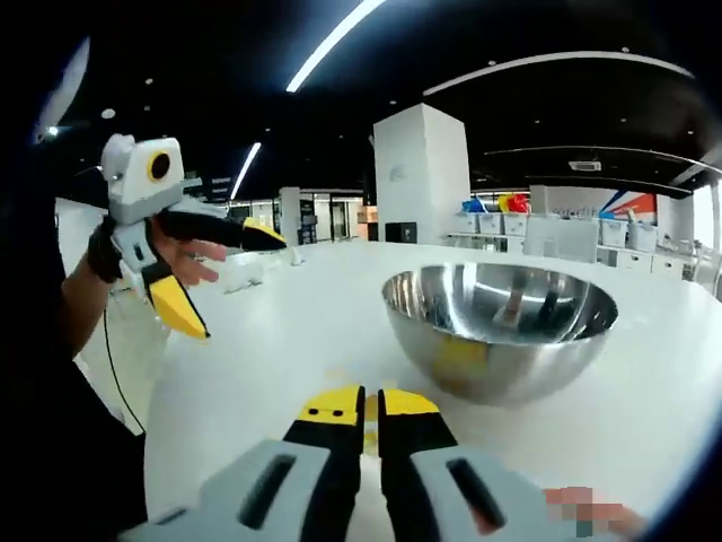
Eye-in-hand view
What is the distance between the bowl @ column 501, row 331 and the point at column 196, row 358, measured point to point?
Close to 34.6 cm.

What is the distance between the small yellow QQ candy @ column 370, row 409 and the tabletop @ column 282, row 350, measured point to point?
Close to 14.2 cm.

What is the distance between the point at column 492, row 220 and the point at column 271, row 305, measured point to point?
Close to 238.7 cm.

What is the distance between the point at column 219, row 372 and the point at column 530, row 282, measured point to point?
Close to 34.7 cm.

What is the distance between the point at column 331, row 253 and the point at column 257, row 232, measured point to point?
Close to 95.7 cm.

Give the depth of the bowl @ column 501, row 331 relative to the camera.
Estimated at 20.0 cm.

Could you figure out which of the tabletop @ column 282, row 350 and the small yellow QQ candy @ column 370, row 409 is farther away?
That would be the tabletop.

